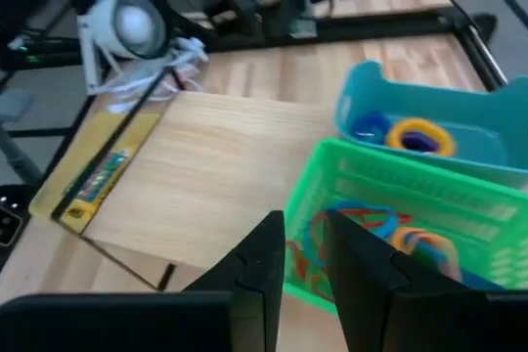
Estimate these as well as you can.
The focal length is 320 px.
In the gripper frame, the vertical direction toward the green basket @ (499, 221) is down.
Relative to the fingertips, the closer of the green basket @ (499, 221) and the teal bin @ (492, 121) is the green basket.
